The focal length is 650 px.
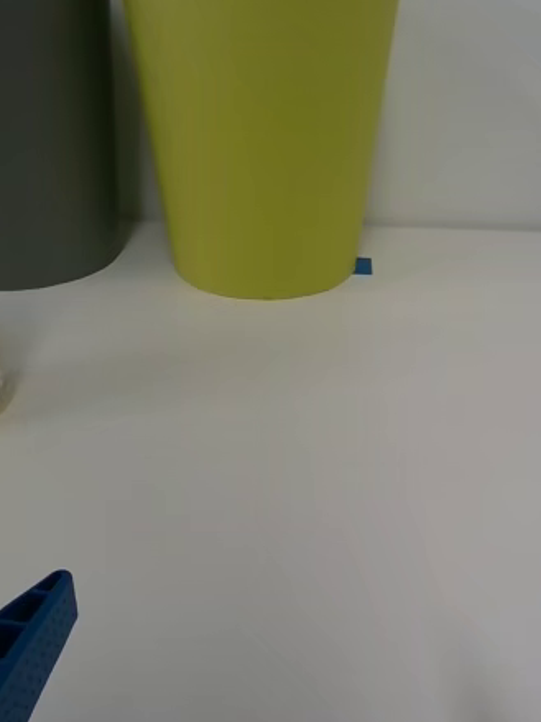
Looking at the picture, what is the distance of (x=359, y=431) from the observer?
36.2 centimetres

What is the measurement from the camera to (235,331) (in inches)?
18.27

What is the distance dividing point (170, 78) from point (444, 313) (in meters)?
0.252

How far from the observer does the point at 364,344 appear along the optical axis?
1.468 feet

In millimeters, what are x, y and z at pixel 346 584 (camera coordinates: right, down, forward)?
(32, 95, 268)

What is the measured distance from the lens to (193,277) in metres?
0.524

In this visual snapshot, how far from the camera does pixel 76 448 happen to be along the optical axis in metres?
0.350

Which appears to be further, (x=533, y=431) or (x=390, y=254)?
(x=390, y=254)

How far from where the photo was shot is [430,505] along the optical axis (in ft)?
1.013

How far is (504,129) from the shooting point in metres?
0.604

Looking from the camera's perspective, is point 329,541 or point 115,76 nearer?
point 329,541

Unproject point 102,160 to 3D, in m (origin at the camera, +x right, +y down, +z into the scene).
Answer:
(-0.131, -0.157, 0.526)

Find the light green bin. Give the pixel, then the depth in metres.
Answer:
[263,115], 0.428 metres

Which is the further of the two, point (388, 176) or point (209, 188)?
point (388, 176)

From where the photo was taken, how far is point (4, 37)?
42.6 cm

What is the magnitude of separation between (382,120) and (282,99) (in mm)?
216

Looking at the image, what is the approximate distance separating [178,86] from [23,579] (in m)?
0.316

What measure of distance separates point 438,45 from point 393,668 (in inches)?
20.73
